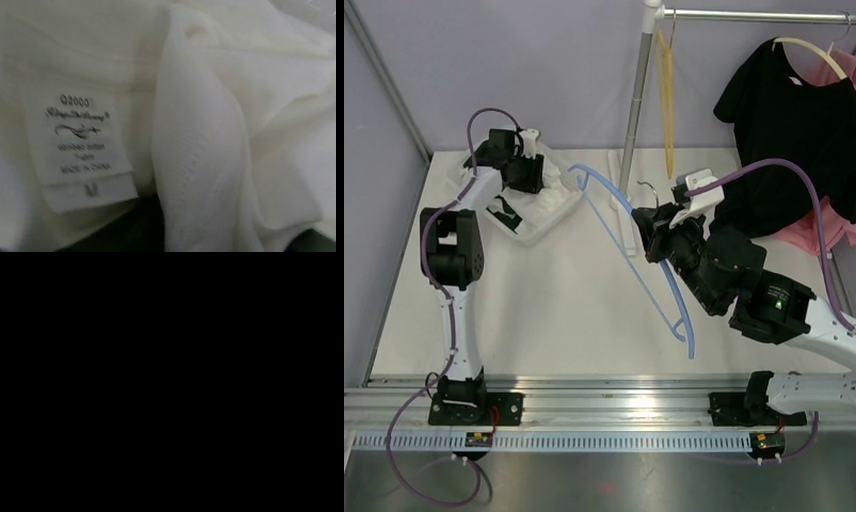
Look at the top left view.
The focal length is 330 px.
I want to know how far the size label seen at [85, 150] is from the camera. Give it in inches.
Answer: 4.0 in
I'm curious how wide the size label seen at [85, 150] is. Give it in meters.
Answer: 0.024 m
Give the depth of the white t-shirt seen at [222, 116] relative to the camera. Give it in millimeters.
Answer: 88 mm
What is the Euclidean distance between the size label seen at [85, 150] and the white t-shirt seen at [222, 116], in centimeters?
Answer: 4.5 cm
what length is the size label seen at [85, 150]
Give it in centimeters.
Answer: 4.2 cm
